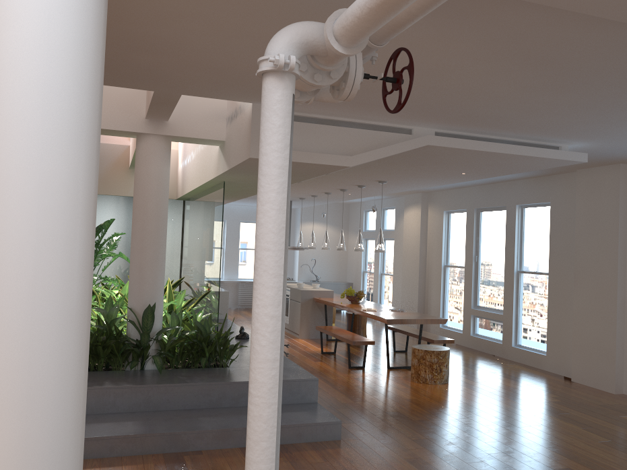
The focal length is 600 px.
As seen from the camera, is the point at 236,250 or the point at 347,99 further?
the point at 236,250

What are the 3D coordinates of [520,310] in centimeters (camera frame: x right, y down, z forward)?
(309, 112, 890)

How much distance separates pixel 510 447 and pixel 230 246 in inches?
418

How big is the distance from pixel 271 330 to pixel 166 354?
4052 mm

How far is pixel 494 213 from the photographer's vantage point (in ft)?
31.5

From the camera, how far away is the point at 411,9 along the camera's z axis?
2003 mm

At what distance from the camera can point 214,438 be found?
4.59m

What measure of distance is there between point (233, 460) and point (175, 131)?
3.03 m

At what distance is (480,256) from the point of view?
992 cm

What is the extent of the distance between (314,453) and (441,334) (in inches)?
262

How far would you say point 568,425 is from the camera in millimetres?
5577

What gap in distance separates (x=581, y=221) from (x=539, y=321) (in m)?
1.71

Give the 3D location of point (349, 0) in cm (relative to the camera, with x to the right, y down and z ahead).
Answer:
(17, -107, 272)

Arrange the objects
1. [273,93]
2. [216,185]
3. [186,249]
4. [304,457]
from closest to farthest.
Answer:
[273,93] < [304,457] < [216,185] < [186,249]

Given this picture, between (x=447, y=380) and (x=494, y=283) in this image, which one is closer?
(x=447, y=380)

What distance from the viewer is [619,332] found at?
698 centimetres

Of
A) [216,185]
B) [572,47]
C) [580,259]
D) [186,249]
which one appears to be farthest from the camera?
[186,249]

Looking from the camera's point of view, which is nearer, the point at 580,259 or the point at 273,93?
the point at 273,93

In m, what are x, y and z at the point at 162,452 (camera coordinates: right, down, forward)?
(-1.12, 1.61, 4.46)

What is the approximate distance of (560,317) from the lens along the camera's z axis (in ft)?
26.3

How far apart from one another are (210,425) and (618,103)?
3.90m

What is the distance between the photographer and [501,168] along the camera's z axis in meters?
6.53

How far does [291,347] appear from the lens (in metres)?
9.35
